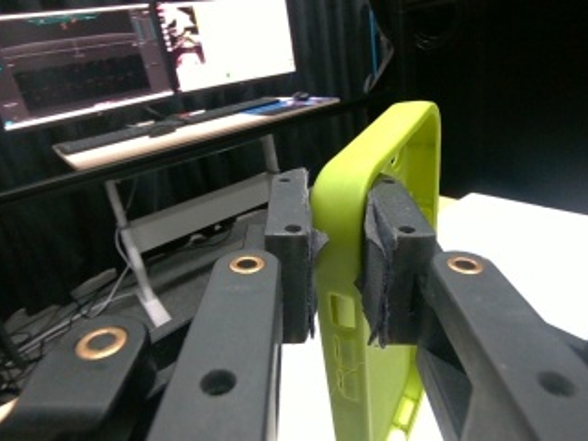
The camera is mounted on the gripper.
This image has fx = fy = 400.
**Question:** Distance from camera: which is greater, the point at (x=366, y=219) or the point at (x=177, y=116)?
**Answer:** The point at (x=177, y=116).

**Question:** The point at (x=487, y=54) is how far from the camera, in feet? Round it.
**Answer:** 4 feet.

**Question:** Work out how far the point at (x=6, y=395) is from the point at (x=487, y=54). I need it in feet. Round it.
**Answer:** 6 feet.

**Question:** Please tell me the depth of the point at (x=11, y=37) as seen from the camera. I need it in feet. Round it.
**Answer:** 4 feet.

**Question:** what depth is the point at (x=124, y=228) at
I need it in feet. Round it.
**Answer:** 5 feet.

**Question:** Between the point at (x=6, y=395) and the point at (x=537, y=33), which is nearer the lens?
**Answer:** The point at (x=537, y=33).

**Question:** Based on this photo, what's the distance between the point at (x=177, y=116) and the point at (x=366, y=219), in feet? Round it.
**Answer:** 6 feet.

